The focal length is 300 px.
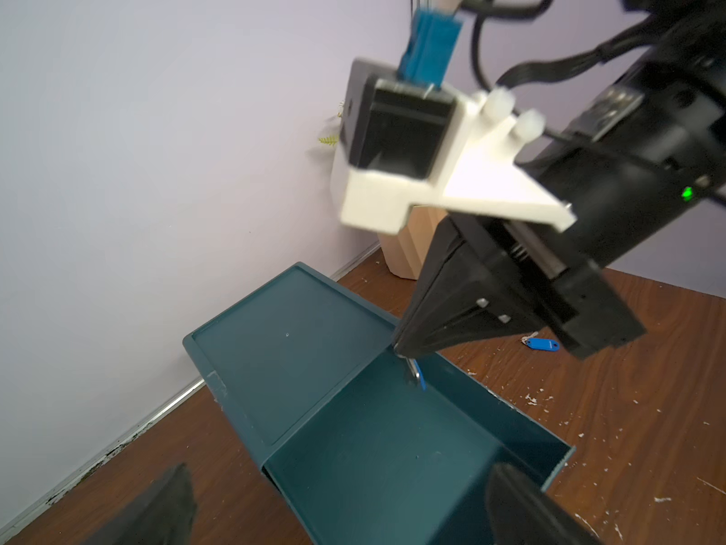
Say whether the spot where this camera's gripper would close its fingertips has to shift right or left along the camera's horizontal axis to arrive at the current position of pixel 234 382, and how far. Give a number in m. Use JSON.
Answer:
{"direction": "left", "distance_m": 0.120}

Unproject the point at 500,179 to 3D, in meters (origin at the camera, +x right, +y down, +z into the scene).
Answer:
(0.052, -0.032, 0.124)

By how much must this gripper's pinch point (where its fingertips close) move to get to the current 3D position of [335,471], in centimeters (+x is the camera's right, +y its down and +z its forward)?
(-2.0, 12.3, 19.2)

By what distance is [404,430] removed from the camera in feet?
1.008

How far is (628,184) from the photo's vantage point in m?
0.126

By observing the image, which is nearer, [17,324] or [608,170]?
[608,170]

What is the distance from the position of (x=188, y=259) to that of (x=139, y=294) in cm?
9.2

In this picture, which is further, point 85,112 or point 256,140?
point 256,140

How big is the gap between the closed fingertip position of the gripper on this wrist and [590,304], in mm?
108

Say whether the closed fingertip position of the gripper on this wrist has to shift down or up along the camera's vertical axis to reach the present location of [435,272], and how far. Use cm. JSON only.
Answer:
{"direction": "up", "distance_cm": 5.7}

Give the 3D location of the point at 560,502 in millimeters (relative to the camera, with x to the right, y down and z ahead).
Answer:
(239, 262, 373)

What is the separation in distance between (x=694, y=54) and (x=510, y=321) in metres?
0.113

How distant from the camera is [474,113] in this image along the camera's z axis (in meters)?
0.101

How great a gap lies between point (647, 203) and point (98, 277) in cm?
58.0

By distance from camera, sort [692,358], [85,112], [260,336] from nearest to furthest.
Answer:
[260,336] < [85,112] < [692,358]

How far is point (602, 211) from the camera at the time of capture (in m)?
0.130

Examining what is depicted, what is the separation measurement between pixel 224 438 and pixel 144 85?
0.502 m

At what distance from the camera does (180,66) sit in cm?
42.5

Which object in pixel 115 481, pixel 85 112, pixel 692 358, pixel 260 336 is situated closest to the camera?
pixel 260 336

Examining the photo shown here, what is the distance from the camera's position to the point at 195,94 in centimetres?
44.7

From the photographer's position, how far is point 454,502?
263 millimetres

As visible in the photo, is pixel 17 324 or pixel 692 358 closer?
pixel 17 324

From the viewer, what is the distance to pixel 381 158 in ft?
0.339

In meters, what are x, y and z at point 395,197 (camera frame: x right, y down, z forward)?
(0.011, -0.024, 0.111)

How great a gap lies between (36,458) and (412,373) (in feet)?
1.969

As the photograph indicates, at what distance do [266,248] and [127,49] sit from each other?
1.102 feet

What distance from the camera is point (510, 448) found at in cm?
28.8
